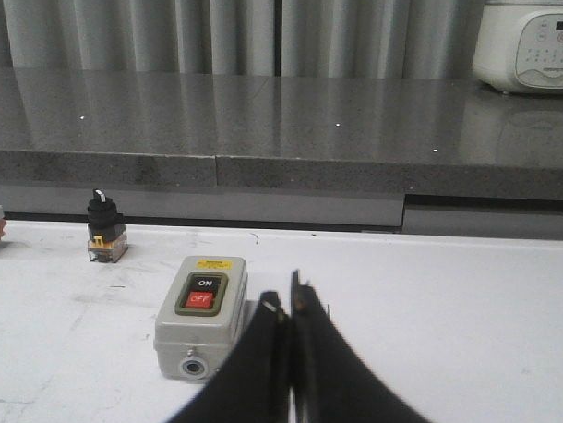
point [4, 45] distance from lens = 45.7 inches
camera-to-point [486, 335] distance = 15.4 inches
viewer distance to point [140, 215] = 22.6 inches
